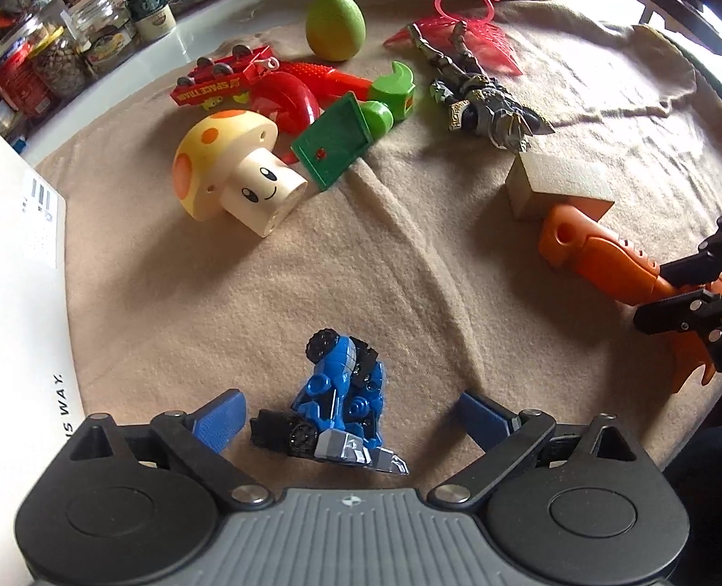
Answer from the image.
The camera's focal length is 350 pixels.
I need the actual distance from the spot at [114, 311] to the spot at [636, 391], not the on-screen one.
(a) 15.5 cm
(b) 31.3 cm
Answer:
(b) 31.3 cm
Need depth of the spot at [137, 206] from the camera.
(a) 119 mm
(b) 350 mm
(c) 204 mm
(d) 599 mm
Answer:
(c) 204 mm
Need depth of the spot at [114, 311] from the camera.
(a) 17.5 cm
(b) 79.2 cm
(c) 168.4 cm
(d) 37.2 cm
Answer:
(a) 17.5 cm
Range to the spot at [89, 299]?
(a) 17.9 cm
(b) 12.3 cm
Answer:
(a) 17.9 cm
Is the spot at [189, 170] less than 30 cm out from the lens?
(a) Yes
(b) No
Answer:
(a) Yes
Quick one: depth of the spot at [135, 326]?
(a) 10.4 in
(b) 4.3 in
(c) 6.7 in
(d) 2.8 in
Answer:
(c) 6.7 in
